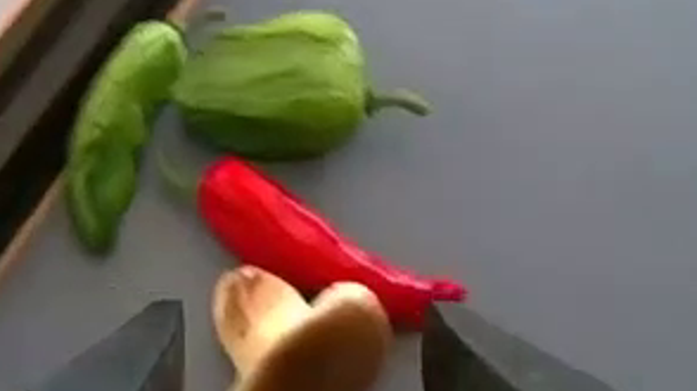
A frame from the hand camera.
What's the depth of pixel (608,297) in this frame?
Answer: Roughly 15.2cm
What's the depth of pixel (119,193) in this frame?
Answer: Roughly 15.2cm
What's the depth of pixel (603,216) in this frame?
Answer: Roughly 16.0cm
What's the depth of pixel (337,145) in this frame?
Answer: Roughly 16.5cm
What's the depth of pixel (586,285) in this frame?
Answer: Roughly 15.2cm
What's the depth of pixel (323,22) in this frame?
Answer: Roughly 15.8cm
